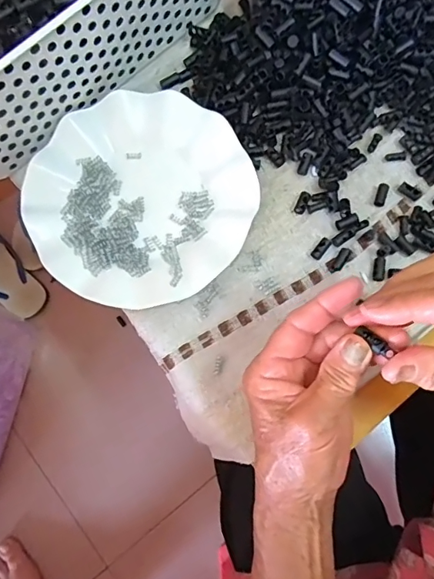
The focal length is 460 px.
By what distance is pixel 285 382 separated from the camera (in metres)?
0.280

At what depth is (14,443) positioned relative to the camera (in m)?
0.817

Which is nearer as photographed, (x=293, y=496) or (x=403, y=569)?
(x=293, y=496)

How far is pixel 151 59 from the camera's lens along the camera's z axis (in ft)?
1.349

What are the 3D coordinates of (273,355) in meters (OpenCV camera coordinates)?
(0.035, 0.041, 0.284)

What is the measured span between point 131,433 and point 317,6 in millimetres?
748

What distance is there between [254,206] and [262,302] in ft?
0.255

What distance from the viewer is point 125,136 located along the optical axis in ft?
1.311

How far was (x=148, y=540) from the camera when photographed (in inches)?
31.97

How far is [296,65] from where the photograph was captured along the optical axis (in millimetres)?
381

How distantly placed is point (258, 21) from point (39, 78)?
0.182 m

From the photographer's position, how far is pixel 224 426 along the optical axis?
35.5cm

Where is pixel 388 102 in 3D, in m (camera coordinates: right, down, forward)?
(0.150, -0.163, 0.400)

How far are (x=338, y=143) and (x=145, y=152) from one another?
166mm

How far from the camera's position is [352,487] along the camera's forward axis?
0.483 m

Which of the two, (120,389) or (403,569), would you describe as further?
(120,389)

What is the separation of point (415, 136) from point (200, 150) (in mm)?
185

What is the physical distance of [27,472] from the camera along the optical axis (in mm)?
810

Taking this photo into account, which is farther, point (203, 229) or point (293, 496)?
point (203, 229)

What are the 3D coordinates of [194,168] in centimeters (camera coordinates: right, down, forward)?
(-2.0, -10.5, 39.4)

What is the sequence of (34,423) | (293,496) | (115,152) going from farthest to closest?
(34,423), (115,152), (293,496)

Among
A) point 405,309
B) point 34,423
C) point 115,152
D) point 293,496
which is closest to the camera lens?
point 405,309

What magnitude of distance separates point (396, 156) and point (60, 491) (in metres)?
0.760
